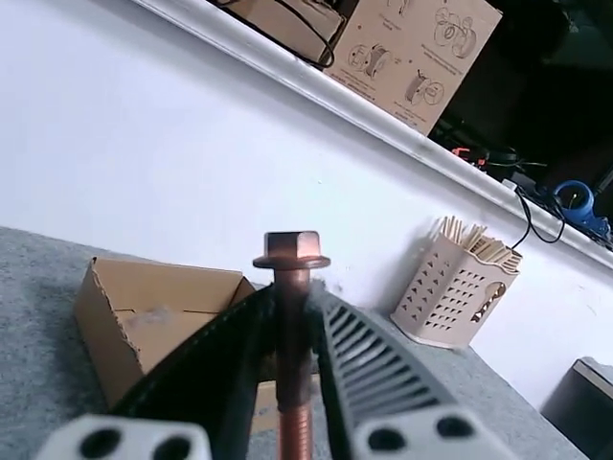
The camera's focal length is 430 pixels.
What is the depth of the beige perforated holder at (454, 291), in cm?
66.7
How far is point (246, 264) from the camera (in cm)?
55.3
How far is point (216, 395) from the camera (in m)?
0.087
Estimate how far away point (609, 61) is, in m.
1.080
